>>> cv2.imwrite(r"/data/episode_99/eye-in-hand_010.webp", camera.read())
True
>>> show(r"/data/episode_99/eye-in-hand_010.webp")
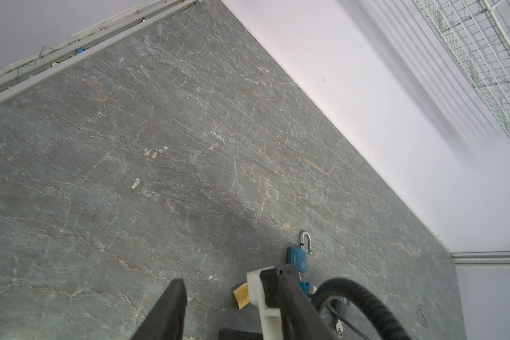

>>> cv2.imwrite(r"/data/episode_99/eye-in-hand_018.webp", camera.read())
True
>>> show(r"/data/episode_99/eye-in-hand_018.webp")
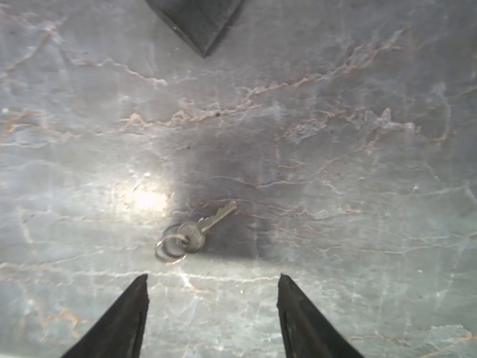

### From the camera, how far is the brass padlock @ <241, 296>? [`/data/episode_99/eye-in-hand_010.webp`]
11.4 inches from the camera.

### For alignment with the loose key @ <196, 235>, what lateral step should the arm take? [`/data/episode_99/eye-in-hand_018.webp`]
Probably 0.3 inches to the left.

